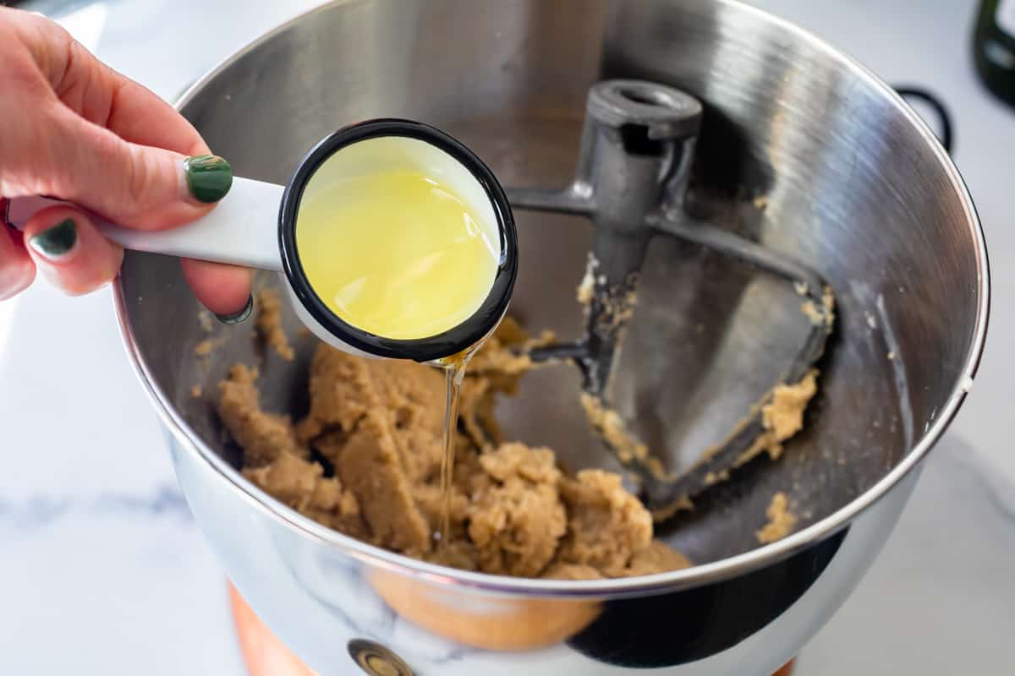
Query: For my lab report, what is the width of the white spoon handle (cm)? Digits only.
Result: 2.0
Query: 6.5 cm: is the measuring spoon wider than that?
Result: No
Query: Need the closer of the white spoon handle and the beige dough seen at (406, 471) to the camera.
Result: white spoon handle
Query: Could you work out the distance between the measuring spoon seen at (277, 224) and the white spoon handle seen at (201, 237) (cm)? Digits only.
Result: 1.7
